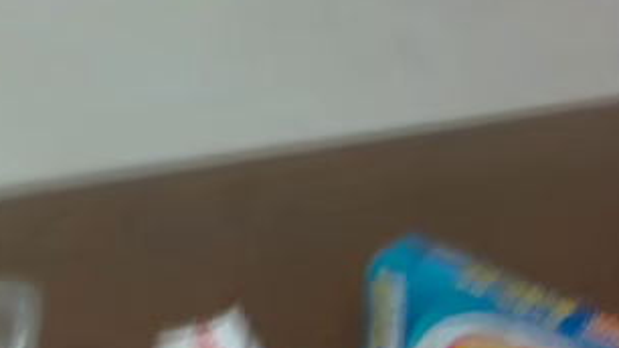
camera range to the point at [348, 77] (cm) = 63.4
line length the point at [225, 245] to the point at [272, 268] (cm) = 4.7
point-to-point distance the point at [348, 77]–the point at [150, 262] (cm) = 27.1
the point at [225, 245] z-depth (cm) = 49.0
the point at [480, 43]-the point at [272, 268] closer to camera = point at [272, 268]
